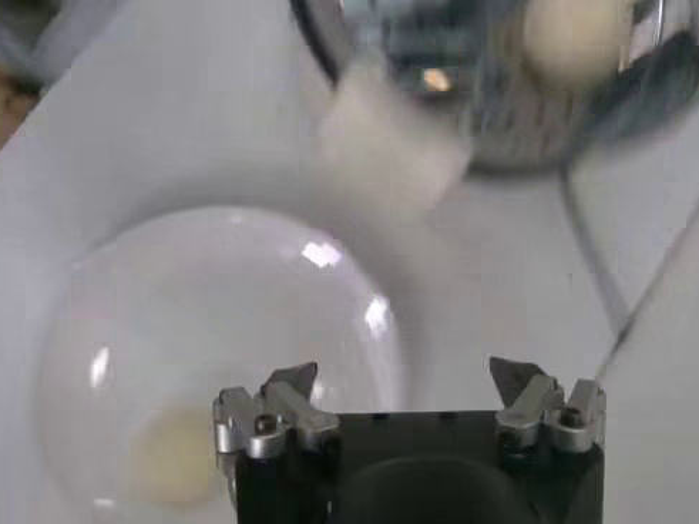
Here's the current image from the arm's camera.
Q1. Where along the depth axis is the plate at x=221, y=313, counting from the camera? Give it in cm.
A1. That's 43.5 cm.

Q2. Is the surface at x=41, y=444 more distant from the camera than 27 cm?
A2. Yes.

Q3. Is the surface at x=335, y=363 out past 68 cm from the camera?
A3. No.

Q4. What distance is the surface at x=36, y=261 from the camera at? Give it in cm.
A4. About 42.0 cm from the camera.

